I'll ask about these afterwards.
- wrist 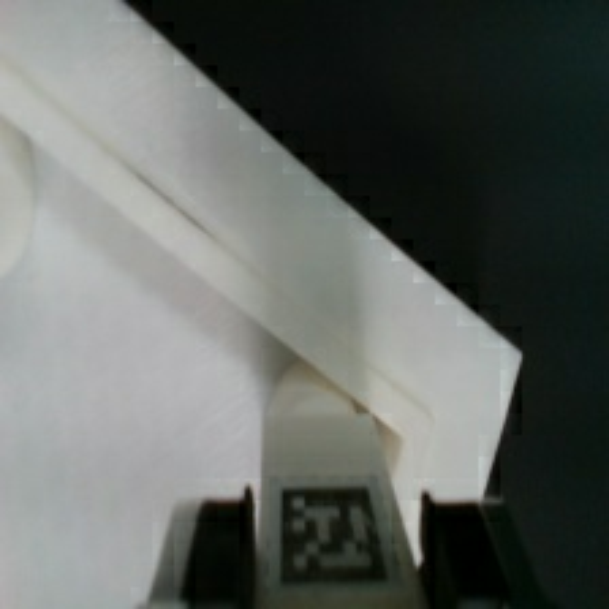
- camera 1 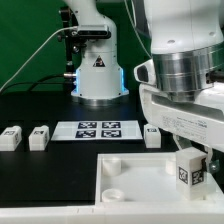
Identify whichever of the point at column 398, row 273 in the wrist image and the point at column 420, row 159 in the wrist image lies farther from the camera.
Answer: point at column 420, row 159 in the wrist image
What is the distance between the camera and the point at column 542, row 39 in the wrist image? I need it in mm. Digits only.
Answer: 144
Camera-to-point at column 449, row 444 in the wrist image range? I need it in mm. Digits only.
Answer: 127
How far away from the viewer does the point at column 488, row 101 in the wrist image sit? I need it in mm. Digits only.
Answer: 145
